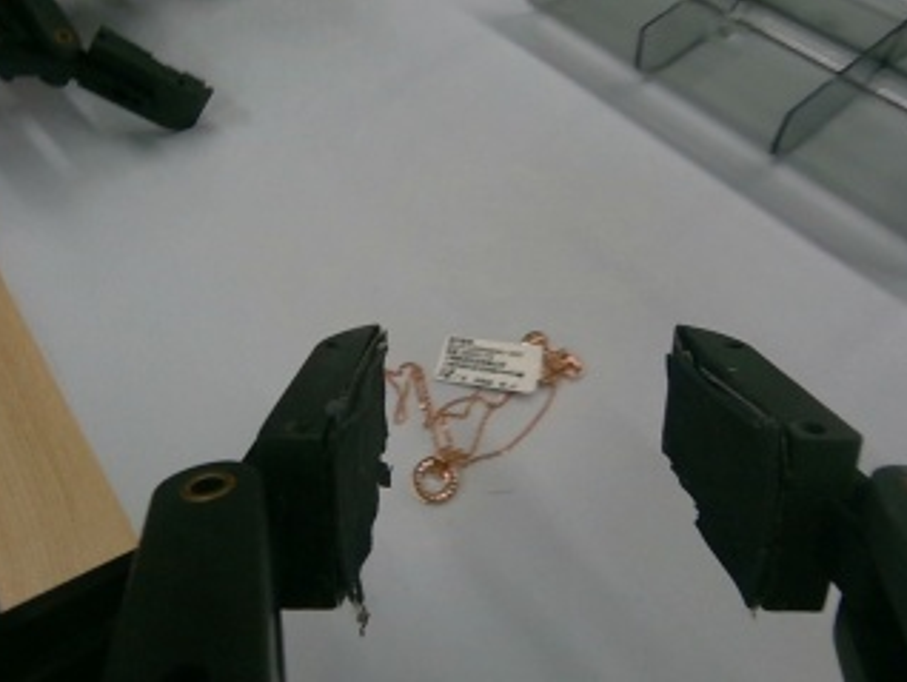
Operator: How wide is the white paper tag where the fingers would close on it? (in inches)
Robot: 0.6 inches.
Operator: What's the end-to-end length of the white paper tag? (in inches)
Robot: 1.2 inches.
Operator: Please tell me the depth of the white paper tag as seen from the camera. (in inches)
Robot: 7.2 inches.
